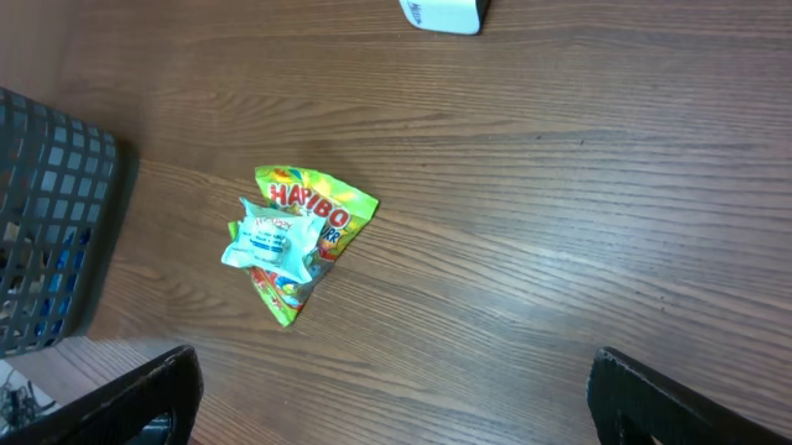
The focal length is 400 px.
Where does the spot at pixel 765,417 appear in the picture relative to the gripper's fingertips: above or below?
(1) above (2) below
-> 2
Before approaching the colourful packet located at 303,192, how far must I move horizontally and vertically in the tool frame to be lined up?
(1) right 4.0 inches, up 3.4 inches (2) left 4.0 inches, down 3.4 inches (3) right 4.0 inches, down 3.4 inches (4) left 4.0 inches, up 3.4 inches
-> 2
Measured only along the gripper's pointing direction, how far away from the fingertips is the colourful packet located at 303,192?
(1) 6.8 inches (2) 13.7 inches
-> 2
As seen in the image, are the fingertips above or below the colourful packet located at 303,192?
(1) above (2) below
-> 2
